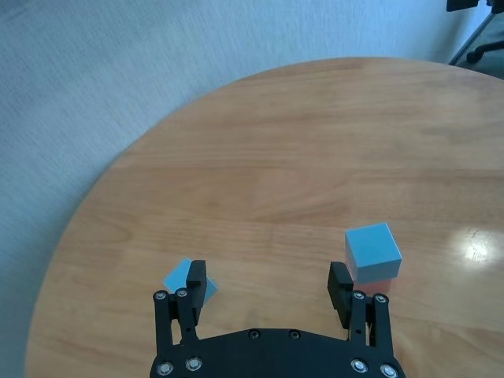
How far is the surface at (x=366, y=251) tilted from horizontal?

approx. 0 deg

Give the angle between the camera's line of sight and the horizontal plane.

approx. 48 deg

